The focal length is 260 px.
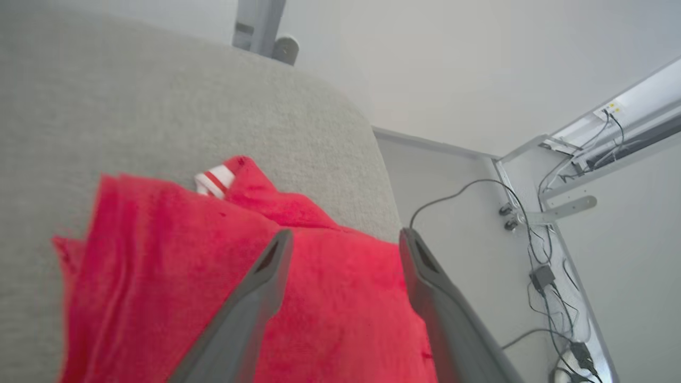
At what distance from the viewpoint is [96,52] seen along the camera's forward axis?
189 mm

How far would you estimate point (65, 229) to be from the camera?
13.2 centimetres

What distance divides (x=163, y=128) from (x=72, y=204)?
0.07 meters

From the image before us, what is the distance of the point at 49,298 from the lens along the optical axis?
117 millimetres

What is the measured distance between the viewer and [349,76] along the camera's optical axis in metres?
0.59

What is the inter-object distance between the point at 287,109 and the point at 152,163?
130 mm

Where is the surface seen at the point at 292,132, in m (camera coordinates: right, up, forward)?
(-0.045, 0.055, 0.249)

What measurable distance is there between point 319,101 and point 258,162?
0.406ft

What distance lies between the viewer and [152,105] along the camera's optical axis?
19.0cm

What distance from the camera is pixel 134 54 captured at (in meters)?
0.20

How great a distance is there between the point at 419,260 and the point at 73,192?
0.609 feet

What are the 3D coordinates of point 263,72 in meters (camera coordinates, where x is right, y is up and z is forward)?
(-0.080, 0.122, 0.270)

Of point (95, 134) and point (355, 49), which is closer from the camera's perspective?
point (95, 134)

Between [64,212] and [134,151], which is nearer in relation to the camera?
[64,212]

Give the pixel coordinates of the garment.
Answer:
(175,256)

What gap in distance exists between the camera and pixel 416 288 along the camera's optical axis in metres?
0.08

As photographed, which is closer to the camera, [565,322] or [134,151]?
[134,151]

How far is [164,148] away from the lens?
179 millimetres
